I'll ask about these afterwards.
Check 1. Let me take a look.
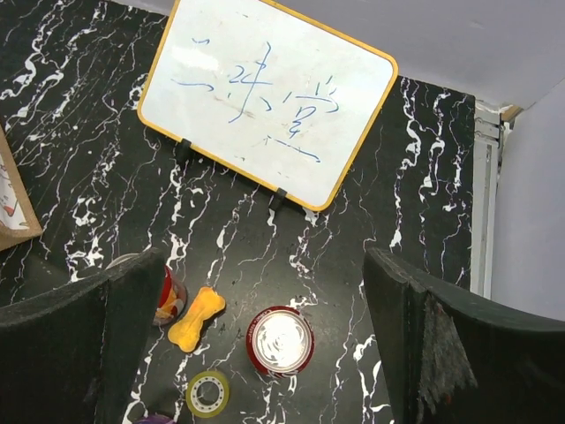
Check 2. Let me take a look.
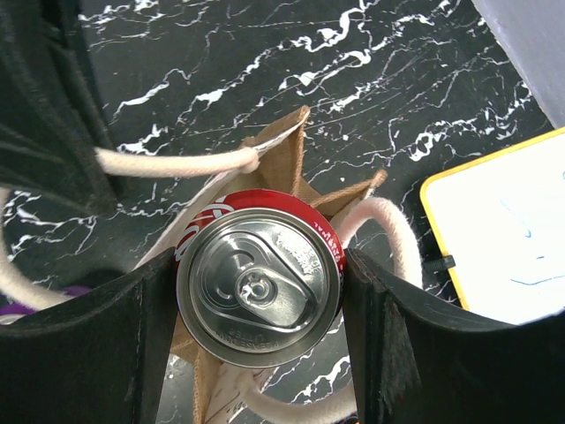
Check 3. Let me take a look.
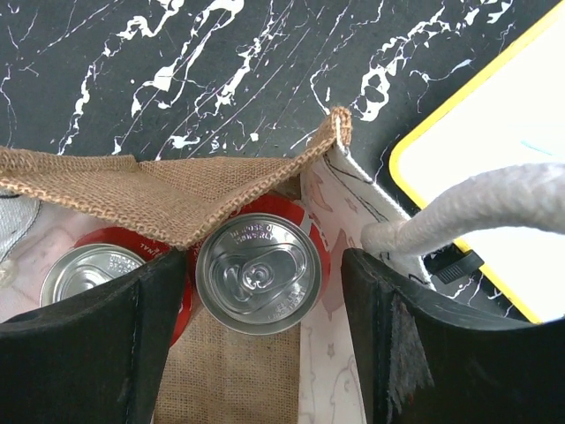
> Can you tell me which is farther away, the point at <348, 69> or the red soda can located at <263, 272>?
point at <348, 69>
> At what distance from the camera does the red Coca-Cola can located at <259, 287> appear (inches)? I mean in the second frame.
4.4
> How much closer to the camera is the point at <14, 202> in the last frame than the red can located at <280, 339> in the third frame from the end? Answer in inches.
7.2
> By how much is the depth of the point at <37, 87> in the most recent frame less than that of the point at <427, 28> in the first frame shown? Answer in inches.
10.7
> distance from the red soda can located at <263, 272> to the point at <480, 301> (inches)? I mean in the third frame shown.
8.4
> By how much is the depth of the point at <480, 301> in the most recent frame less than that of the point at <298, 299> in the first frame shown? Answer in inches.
6.7
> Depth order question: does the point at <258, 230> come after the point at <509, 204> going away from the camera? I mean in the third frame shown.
Yep.
